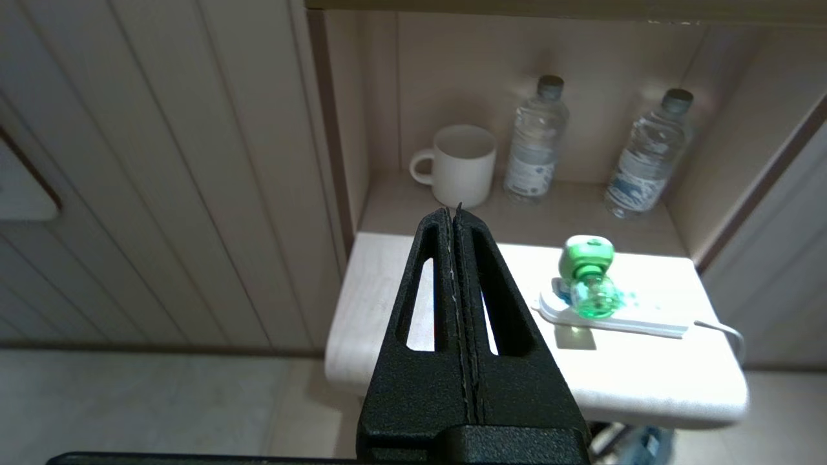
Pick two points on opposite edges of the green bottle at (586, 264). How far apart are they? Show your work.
Physical size ~ 8.7 cm
Edges: (582, 235), (595, 318)
Size in pixels = sqrt((595 - 582)**2 + (318 - 235)**2) = 84 px
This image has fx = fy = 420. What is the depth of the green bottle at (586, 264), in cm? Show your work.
Depth = focal length * physical size / size in pixels = 420 * 8.7 / 84 = 43.5 cm
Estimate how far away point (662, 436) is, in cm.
102.8
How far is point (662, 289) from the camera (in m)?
0.527
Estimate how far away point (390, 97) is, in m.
0.592
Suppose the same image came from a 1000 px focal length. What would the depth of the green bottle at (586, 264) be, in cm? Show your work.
Depth = focal length * physical size / size in pixels = 1000 * 8.7 / 84 = 103.6 cm
